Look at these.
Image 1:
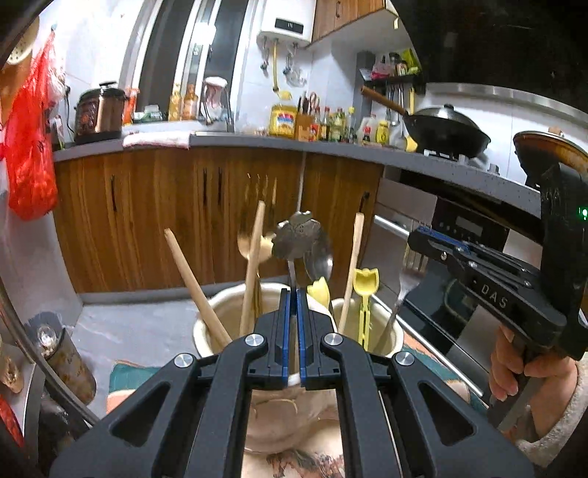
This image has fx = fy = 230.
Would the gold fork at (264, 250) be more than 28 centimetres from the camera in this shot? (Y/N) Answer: N
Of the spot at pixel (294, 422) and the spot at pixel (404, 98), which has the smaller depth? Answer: The spot at pixel (294, 422)
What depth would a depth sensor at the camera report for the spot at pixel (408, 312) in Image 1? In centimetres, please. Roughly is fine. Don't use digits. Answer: Fifty-four centimetres
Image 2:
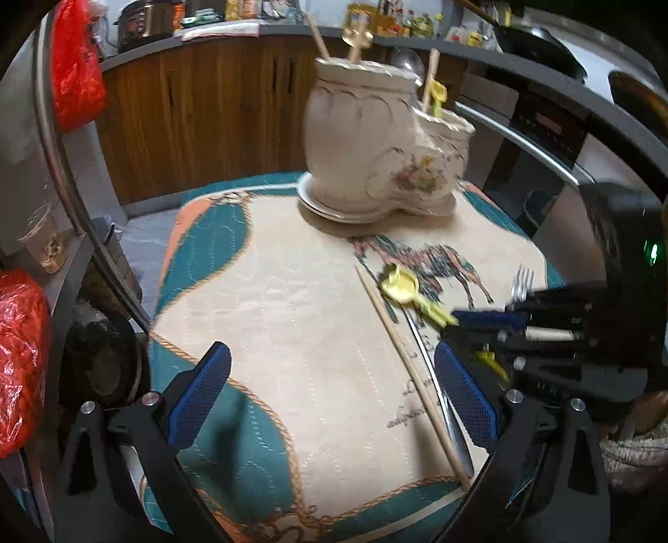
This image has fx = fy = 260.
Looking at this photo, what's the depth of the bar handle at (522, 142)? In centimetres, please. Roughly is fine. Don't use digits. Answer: Thirty-six centimetres
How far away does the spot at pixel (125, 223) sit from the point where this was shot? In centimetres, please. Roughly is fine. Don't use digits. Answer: Ninety-four centimetres
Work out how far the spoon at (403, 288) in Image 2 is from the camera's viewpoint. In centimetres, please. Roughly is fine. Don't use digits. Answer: Nineteen centimetres
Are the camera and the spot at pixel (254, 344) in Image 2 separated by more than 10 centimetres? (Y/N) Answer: Y
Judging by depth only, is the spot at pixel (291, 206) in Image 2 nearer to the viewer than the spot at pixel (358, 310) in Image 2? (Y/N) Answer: N
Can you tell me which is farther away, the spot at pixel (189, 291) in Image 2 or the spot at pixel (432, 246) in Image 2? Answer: The spot at pixel (432, 246) in Image 2
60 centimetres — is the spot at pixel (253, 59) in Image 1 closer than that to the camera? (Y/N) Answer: N
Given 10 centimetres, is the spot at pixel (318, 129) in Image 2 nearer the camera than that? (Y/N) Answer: N
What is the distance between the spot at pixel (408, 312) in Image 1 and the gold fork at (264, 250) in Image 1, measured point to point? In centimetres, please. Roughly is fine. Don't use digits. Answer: Fifty-five centimetres
